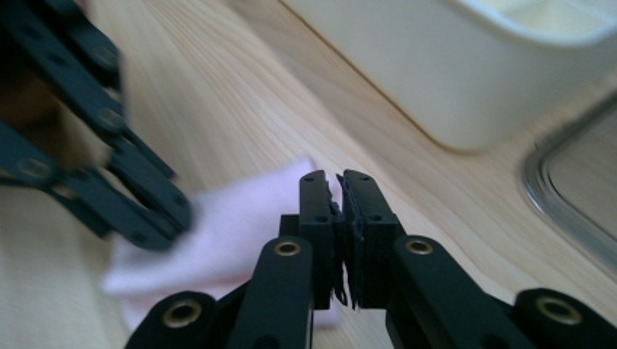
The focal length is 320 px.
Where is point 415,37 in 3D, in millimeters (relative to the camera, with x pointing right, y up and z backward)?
(55, 70, -161)

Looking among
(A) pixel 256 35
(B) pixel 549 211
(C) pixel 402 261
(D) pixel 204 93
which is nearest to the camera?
(C) pixel 402 261

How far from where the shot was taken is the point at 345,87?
21.1 centimetres

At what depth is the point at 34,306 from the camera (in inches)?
4.81

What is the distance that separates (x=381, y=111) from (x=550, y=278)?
0.404 feet

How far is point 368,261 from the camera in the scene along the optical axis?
2.64 inches

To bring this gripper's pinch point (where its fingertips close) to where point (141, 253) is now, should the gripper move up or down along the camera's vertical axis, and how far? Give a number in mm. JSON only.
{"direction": "down", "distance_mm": 24}

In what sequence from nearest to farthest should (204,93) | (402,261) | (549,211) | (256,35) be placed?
(402,261) → (549,211) → (204,93) → (256,35)

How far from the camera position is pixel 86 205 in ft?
0.337

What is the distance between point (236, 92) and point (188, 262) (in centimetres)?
12.1

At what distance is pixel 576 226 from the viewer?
0.161 meters

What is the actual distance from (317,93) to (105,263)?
14.8 cm

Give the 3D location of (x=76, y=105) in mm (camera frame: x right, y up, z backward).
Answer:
(-79, 24, -107)

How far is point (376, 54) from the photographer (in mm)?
193

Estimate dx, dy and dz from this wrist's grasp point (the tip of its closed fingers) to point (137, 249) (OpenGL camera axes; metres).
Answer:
(-0.074, -0.022, -0.008)

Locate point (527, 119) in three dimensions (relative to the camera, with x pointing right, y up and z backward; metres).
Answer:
(0.128, 0.032, -0.184)

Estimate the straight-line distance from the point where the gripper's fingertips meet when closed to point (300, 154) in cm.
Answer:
6.7

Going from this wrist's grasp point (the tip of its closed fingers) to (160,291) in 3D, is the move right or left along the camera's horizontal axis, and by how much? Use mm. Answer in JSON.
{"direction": "left", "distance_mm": 63}

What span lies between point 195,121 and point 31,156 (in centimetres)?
9.2

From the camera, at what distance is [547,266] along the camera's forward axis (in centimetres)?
14.8

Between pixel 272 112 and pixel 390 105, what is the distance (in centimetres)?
7.6

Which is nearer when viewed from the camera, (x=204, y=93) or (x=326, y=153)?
(x=326, y=153)

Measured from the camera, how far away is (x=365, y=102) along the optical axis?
204 millimetres

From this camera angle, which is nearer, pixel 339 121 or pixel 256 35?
pixel 339 121

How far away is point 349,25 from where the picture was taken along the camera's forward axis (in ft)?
0.666
